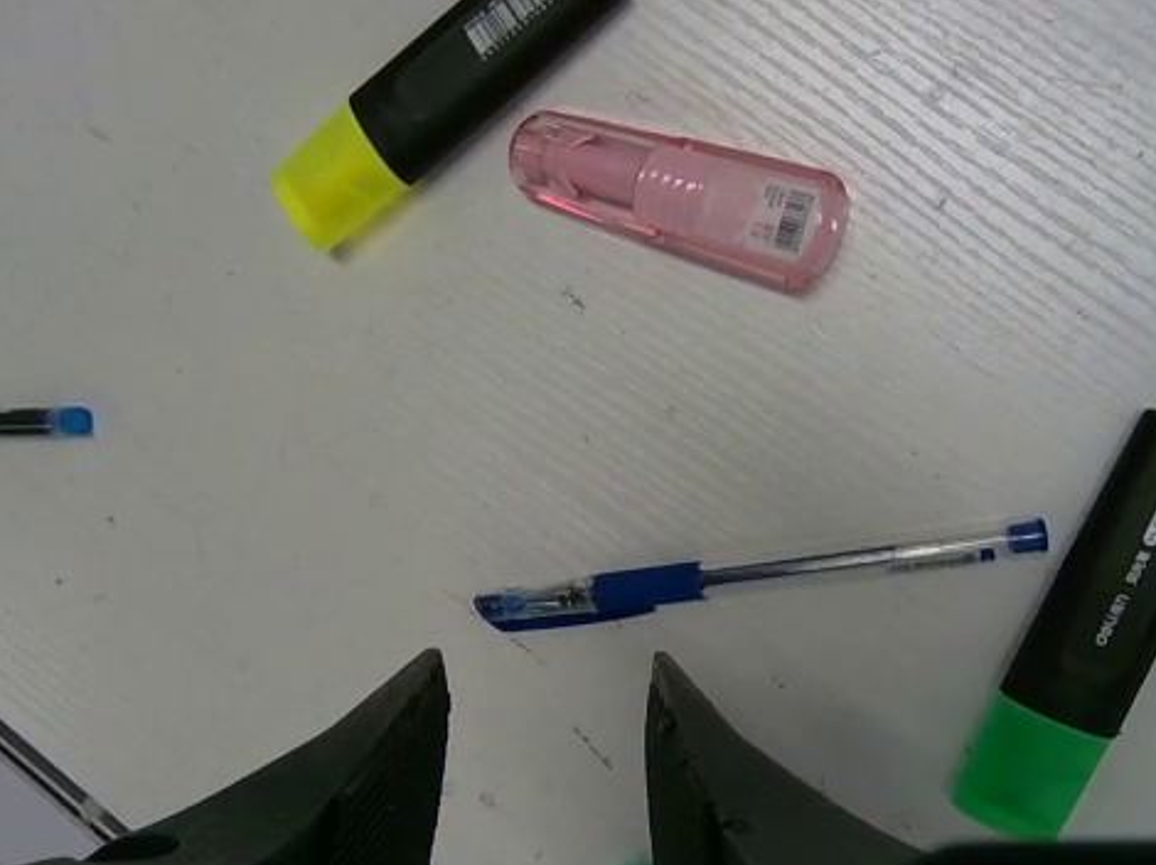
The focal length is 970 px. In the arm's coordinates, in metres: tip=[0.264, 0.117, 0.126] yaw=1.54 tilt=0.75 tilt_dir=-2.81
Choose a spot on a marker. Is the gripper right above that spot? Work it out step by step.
Marker: pixel (30, 421)
Where the gripper would land: (701, 548)
Gap right in the image ≈ -0.224 m
Gap up in the image ≈ 0.029 m
Image right, in the arm's axes = (cos(yaw), sin(yaw)) = (cos(1.54), sin(1.54)) = (0.031, 1.000)
Image up, in the arm's axes = (-sin(yaw), cos(yaw)) = (-1.000, 0.031)
Move = gap right · image right + gap up · image up = -0.224 · (0.031, 1.000) + 0.029 · (-1.000, 0.031) = (-0.036, -0.223) m
Goal = tip + move = (0.264, 0.117) + (-0.036, -0.223) = (0.228, -0.106) m
Length of the move = √((-0.036)² + (-0.223)²) = 0.226 m
Lined up (within 0.02 m)? 0.226 ≥ 0.02, so no
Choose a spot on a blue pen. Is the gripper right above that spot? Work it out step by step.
Blue pen: pixel (603, 598)
Where the gripper would land: (701, 548)
Gap right in the image ≈ -0.025 m
Gap up in the image ≈ -0.014 m
Image right, in the arm's axes = (cos(yaw), sin(yaw)) = (cos(1.54), sin(1.54)) = (0.031, 1.000)
Image up, in the arm's axes = (-sin(yaw), cos(yaw)) = (-1.000, 0.031)
Move = gap right · image right + gap up · image up = -0.025 · (0.031, 1.000) + (-0.014) · (-1.000, 0.031) = (0.013, -0.025) m
Goal = tip + move = (0.264, 0.117) + (0.013, -0.025) = (0.277, 0.092) m
Length of the move = √(0.013² + (-0.025)²) = 0.028 m
Lined up (within 0.02 m)? 0.028 ≥ 0.02, so no
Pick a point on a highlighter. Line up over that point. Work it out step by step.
Highlighter: pixel (451, 82)
Where the gripper would land: (701, 548)
Gap right in the image ≈ -0.063 m
Gap up in the image ≈ 0.117 m
Image right, in the arm's axes = (cos(yaw), sin(yaw)) = (cos(1.54), sin(1.54)) = (0.031, 1.000)
Image up, in the arm's axes = (-sin(yaw), cos(yaw)) = (-1.000, 0.031)
Move = gap right · image right + gap up · image up = -0.063 · (0.031, 1.000) + 0.117 · (-1.000, 0.031) = (-0.119, -0.059) m
Goal = tip + move = (0.264, 0.117) + (-0.119, -0.059) = (0.145, 0.058) m
Length of the move = √((-0.119)² + (-0.059)²) = 0.133 m
Lined up before moving (within 0.02 m)? 0.133 ≥ 0.02, so no
